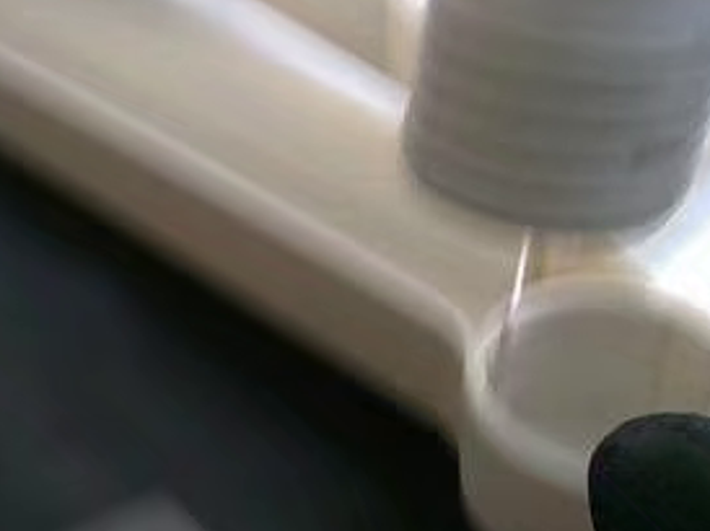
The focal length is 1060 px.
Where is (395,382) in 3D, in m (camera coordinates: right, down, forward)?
(0.009, 0.026, 0.238)

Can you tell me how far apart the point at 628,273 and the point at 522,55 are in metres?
0.08

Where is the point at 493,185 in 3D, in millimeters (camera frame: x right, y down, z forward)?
(22, -12, 175)

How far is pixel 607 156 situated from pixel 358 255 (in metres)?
0.08

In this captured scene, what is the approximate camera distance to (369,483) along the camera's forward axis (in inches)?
8.86

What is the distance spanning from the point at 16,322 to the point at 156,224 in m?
0.05

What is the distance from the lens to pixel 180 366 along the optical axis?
25.5 cm

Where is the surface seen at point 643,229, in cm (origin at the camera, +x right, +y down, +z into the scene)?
(4.7, -0.5, 18.2)

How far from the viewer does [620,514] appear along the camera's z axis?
100 millimetres

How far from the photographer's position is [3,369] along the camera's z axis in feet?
0.85

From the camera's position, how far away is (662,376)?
0.708ft

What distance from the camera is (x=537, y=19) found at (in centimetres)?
16.1

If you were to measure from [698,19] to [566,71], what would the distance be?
2.0 centimetres

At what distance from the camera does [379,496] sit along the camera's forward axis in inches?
8.75

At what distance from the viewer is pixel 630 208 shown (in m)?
0.18

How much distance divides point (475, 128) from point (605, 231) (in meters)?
0.03

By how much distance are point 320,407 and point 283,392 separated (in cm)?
1.0

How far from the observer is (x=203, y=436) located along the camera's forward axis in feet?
0.78
